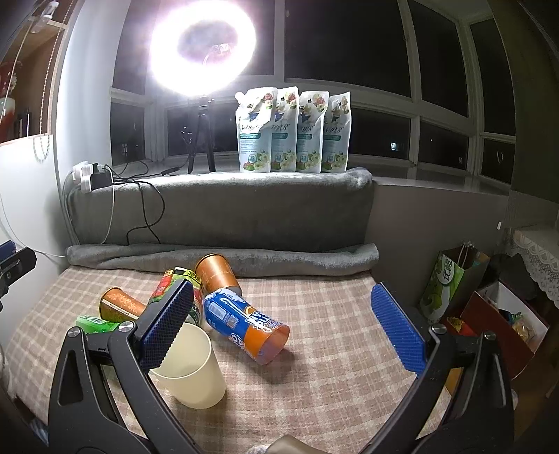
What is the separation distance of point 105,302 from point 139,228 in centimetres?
24.0

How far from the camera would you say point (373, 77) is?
3.371 ft

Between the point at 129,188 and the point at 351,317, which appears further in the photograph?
the point at 129,188

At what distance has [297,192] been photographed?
0.444 meters

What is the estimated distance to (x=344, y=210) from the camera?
0.465 meters

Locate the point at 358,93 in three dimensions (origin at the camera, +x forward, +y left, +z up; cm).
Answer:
(105.3, -45.8, 75.6)

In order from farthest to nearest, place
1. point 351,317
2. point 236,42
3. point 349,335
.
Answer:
1. point 236,42
2. point 351,317
3. point 349,335

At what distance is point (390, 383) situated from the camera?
199 millimetres

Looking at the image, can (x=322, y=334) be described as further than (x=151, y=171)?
No

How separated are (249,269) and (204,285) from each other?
11.1cm

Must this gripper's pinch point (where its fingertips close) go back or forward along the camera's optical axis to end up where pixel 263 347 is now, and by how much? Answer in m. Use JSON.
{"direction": "forward", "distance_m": 0.102}

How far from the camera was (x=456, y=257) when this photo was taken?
21.07 inches

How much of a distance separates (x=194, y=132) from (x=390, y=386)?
62.7 cm

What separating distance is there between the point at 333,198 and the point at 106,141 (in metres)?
0.876

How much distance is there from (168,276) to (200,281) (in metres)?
0.058

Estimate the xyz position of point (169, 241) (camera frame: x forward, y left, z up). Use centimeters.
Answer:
(46.1, 26.6, -4.8)

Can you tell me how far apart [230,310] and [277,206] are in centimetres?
24.4

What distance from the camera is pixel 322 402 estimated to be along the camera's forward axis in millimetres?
190

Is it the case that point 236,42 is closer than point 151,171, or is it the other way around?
point 236,42

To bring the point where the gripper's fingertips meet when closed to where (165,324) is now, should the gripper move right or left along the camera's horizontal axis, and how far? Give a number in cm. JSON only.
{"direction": "left", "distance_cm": 5.1}

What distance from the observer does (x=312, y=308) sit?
14.18 inches

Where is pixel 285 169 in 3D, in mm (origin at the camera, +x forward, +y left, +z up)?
(556, -11, 136)

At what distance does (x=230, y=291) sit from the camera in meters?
0.314

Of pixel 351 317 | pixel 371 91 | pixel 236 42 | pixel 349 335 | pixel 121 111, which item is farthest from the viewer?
pixel 371 91

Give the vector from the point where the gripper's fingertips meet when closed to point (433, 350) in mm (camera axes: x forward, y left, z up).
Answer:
(-77, -53, -10)

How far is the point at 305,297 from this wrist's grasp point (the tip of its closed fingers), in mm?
286

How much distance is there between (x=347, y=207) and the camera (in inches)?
18.24
